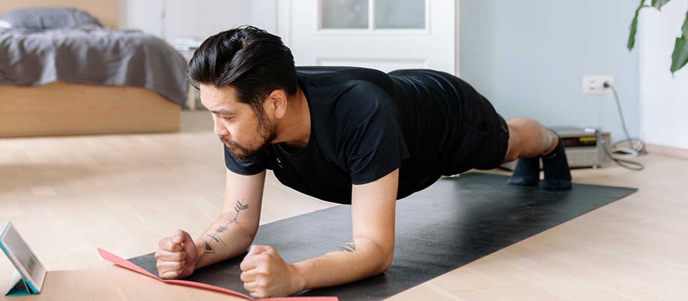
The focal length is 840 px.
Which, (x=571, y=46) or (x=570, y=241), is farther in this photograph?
(x=571, y=46)

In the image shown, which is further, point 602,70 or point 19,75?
point 19,75

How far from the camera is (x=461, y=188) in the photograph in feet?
10.6

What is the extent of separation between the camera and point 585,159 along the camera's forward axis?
150 inches

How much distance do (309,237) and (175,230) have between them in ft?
1.41

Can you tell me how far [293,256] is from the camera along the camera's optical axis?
209 cm

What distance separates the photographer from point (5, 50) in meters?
5.19

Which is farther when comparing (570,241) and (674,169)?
(674,169)

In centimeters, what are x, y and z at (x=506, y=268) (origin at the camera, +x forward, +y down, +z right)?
(200, 28, 39)

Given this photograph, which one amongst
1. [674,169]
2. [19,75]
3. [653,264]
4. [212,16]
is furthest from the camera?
[212,16]

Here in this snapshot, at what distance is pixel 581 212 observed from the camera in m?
2.71

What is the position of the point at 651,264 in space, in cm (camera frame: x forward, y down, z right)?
(204, 28, 75)

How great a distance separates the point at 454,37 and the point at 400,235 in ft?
5.09

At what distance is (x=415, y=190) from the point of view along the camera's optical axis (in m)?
2.30

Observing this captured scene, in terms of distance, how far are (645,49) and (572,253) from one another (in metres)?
2.48

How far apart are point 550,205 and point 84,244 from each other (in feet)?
4.94

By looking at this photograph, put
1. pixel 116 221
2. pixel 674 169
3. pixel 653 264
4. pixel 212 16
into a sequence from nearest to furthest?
pixel 653 264
pixel 116 221
pixel 674 169
pixel 212 16

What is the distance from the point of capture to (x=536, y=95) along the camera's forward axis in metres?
4.22

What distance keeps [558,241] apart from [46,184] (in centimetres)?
207

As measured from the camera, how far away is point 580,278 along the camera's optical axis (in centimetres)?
191

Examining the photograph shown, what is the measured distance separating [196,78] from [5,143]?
143 inches

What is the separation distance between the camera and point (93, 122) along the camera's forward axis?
213 inches

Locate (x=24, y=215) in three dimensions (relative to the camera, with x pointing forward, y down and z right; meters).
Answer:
(2.69, 0.21, -1.02)
